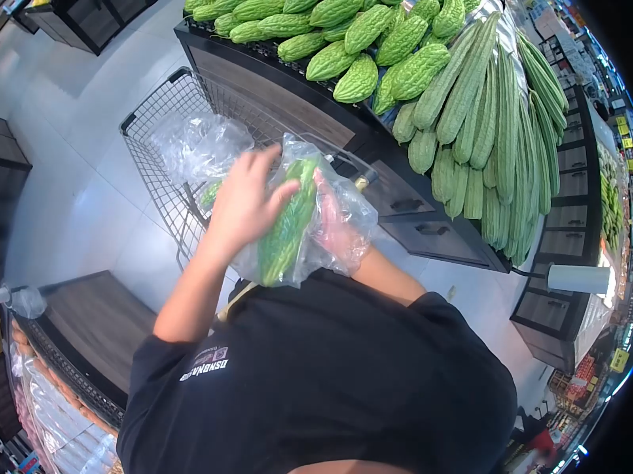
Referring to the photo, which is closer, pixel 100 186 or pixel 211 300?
pixel 211 300

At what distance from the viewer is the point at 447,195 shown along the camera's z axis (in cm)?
54.1

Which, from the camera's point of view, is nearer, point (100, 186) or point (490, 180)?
point (490, 180)

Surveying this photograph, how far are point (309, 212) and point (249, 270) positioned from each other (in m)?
0.131

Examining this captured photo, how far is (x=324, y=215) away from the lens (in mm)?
340

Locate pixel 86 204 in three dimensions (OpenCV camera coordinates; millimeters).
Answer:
(-1624, -237, 1139)

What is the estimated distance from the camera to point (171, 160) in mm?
831

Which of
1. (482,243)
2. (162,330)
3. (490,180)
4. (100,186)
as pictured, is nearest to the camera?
(162,330)

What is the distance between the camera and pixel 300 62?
0.528m

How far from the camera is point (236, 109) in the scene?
725 millimetres

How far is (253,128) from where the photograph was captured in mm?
792

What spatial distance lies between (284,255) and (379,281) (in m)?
0.160

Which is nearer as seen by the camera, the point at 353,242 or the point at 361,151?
the point at 353,242

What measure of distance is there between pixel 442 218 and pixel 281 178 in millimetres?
715

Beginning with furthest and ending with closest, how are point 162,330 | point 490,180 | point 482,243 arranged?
point 482,243
point 490,180
point 162,330

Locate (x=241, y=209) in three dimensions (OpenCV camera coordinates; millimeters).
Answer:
(-90, -34, 282)

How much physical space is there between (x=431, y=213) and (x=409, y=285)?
58.0 centimetres

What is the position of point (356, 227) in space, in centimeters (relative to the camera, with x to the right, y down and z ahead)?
(6.1, -1.4, 36.7)

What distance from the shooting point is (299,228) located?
0.360 meters

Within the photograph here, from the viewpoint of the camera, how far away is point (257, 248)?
36.1cm

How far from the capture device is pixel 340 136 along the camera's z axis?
78.4cm

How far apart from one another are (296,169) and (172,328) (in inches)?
11.98

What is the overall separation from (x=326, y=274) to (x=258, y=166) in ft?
0.732
